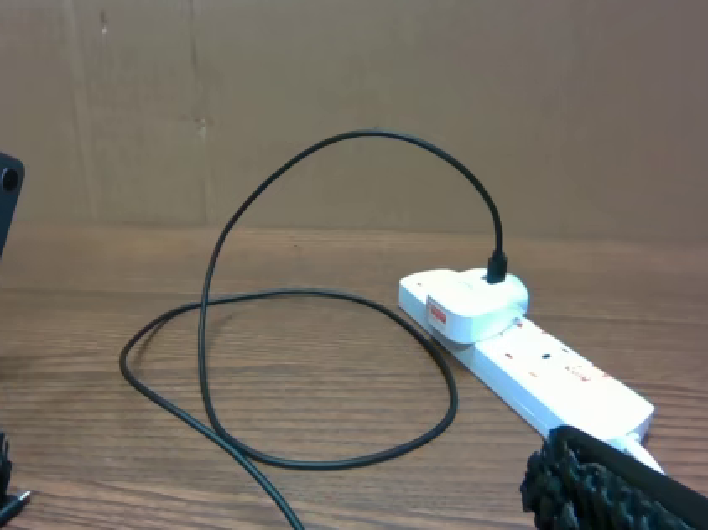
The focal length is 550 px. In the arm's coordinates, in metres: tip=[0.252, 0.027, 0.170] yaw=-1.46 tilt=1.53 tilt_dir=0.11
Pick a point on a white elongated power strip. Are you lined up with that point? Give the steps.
White elongated power strip: at (547, 381)
Spot straight below the gripper: below the image
Offset right in the image ~ 0.162 m
Offset up in the image ~ 0.198 m
Image right, in the arm's axes = (cos(yaw), sin(yaw)) = (cos(-1.46), sin(-1.46)) = (0.111, -0.994)
Image up, in the arm's axes = (-sin(yaw), cos(yaw)) = (0.994, 0.111)
Move = offset right * image right + offset up * image up = 0.162 * (0.111, -0.994) + 0.198 * (0.994, 0.111) = (0.215, -0.139) m
New position = tip + move = (0.252, 0.027) + (0.215, -0.139) = (0.467, -0.112) m
Length of the move = sqrt(0.215**2 + (-0.139)**2) = 0.256 m
Lined up (within 0.02 m)? 0.256 >= 0.02, so no
